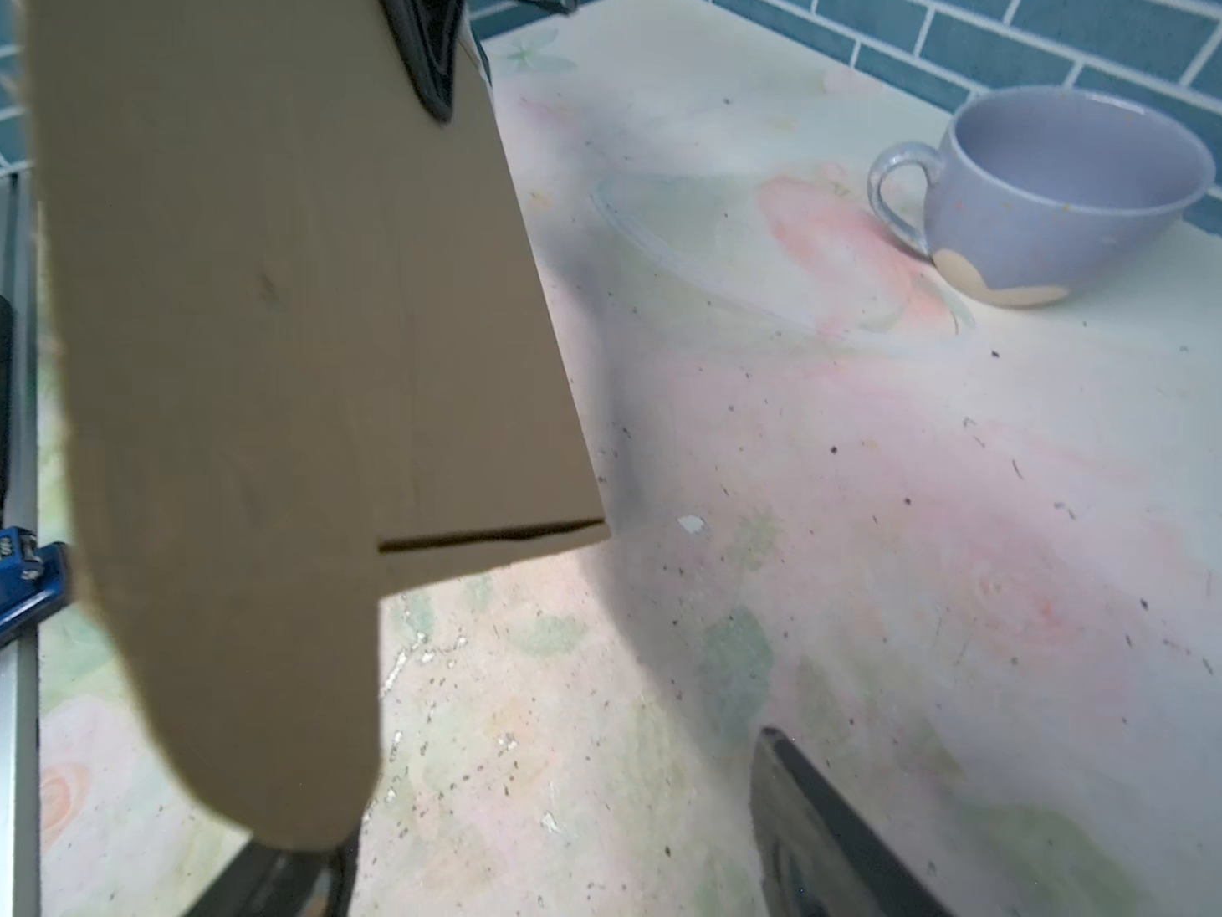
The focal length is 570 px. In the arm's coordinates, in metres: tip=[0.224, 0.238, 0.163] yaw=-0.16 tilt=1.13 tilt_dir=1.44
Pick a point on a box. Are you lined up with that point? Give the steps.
Box: at (268, 304)
Spot straight below the gripper: (571, 846)
Gap right in the picture ≈ -0.037 m
Gap up in the picture ≈ 0.048 m
Picture right, in the arm's axes = (cos(yaw), sin(yaw)) = (cos(-0.16), sin(-0.16)) = (0.987, -0.159)
Picture up, in the arm's axes = (-sin(yaw), cos(yaw)) = (0.159, 0.987)
Move = gap right × picture right + gap up × picture up = -0.037 × (0.987, -0.159) + 0.048 × (0.159, 0.987) = (-0.029, 0.053) m
Target = tip + move = (0.224, 0.238) + (-0.029, 0.053) = (0.195, 0.291) m
Length of the move = √((-0.029)² + 0.053²) = 0.060 m
Lined up (within 0.02 m)? 0.060 ≥ 0.02, so no
